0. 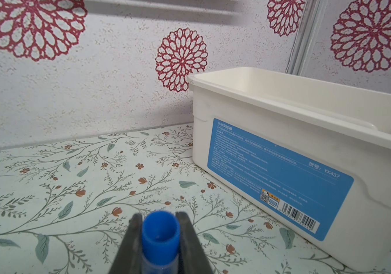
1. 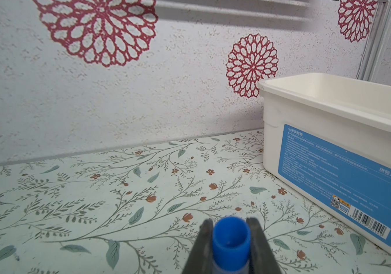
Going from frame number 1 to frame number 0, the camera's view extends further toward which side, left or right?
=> right
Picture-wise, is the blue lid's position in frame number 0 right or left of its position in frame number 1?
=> left
